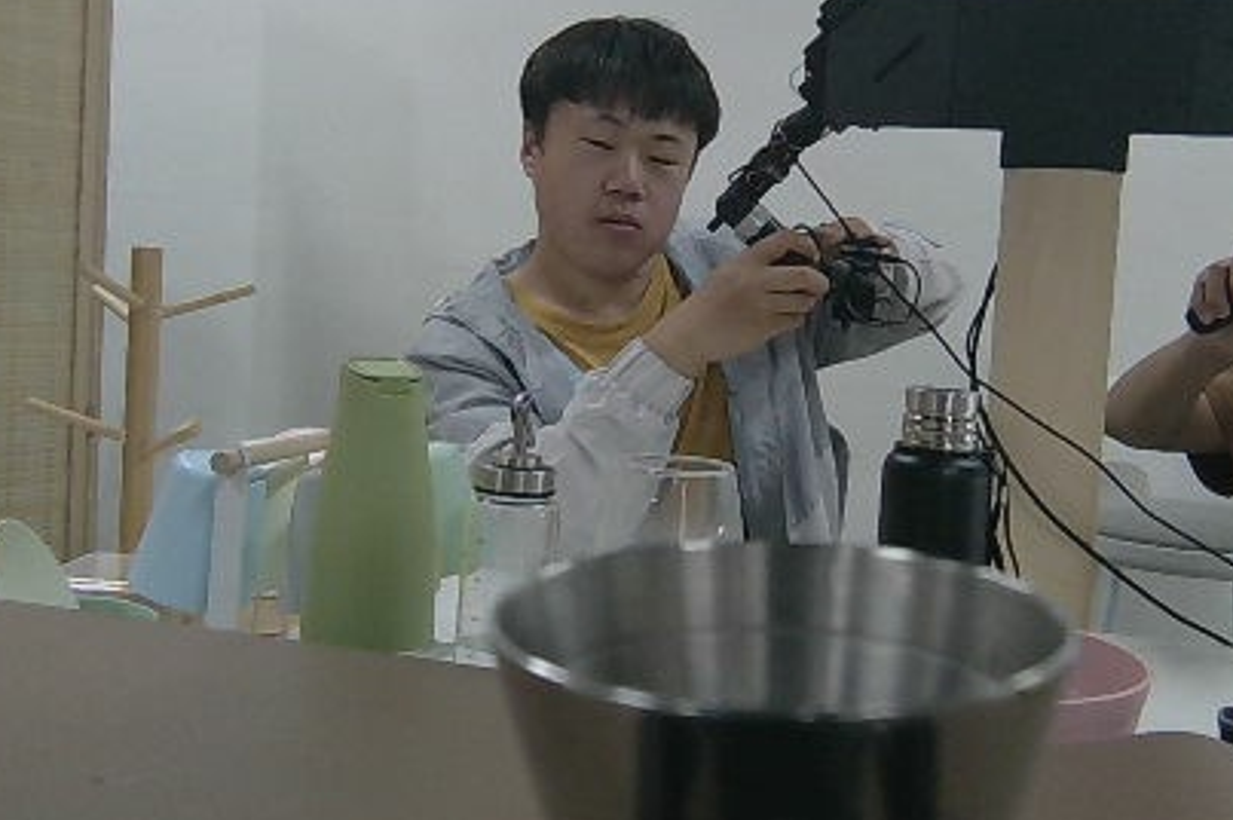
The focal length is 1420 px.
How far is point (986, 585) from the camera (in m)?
0.249
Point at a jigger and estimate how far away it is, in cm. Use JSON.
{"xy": [781, 741], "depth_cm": 19.9}
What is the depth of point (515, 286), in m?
1.526
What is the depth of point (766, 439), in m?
1.460
